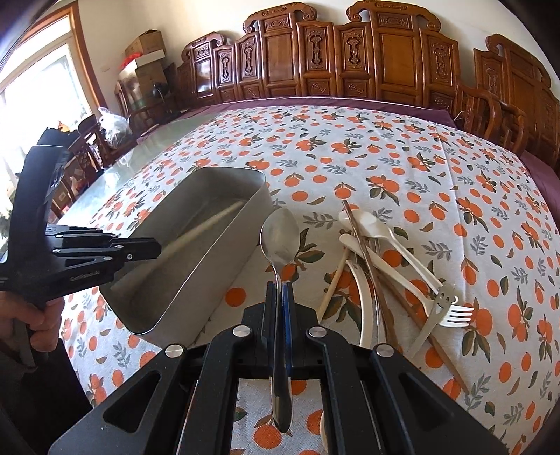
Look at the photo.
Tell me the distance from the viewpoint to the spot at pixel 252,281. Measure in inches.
Depth: 8.1 in.
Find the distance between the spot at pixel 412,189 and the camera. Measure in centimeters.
I'd say 25.0 cm.
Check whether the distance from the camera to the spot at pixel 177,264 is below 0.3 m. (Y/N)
Y.
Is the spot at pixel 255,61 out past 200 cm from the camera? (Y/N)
N.
